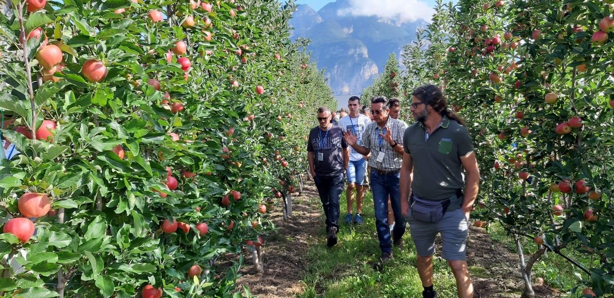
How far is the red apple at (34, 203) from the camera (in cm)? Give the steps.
Opposite edges: (17, 205), (50, 205)
True span ≈ 9.3 cm
Span in the image = 50 − 17 = 33 px
Focal length ≈ 350 px
Depth = focal length × true span / span in the image = 350 × 9.3 / 33 = 98.6 cm
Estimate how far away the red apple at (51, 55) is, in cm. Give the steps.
Opposite edges: (36, 56), (62, 56)
True span ≈ 8.2 cm
Span in the image = 62 − 36 = 26 px
Depth = focal length × true span / span in the image = 350 × 8.2 / 26 = 110.4 cm
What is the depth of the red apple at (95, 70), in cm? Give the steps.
Opposite edges: (81, 70), (107, 70)
True span ≈ 8.8 cm
Span in the image = 107 − 81 = 26 px
Depth = focal length × true span / span in the image = 350 × 8.8 / 26 = 118.5 cm
